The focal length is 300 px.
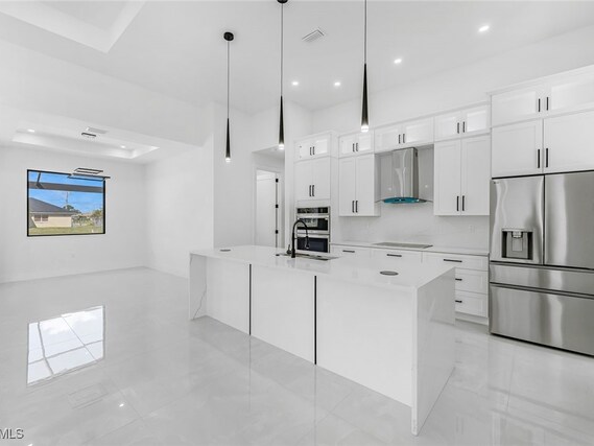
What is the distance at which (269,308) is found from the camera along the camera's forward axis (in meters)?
3.00

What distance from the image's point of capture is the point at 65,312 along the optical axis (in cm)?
386

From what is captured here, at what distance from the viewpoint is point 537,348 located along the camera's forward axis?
307cm

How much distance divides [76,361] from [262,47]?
392 centimetres

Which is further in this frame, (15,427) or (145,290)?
(145,290)

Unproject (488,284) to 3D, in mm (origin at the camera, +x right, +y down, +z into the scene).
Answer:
(2203, 713, 3515)

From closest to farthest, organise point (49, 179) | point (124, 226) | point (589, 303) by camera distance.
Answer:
point (589, 303)
point (49, 179)
point (124, 226)

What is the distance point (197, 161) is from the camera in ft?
19.3

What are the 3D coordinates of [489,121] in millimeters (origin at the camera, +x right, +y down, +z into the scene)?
(2348, -1244, 3727)

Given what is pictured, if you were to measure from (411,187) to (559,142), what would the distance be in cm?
162

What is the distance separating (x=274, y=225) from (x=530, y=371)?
17.4ft

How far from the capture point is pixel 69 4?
3.16 m

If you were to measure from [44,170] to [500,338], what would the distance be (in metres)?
8.51

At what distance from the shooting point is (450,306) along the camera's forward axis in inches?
95.6

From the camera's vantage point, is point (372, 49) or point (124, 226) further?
point (124, 226)

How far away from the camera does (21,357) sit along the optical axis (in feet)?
8.53

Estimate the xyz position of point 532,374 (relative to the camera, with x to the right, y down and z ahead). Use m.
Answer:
(1.95, 1.25, 2.53)

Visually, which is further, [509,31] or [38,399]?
[509,31]

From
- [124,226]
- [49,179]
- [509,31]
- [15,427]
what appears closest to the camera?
[15,427]

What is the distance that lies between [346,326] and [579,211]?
255 centimetres

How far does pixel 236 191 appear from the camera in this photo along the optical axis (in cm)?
577

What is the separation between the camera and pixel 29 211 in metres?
5.96

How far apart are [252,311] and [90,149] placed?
581cm
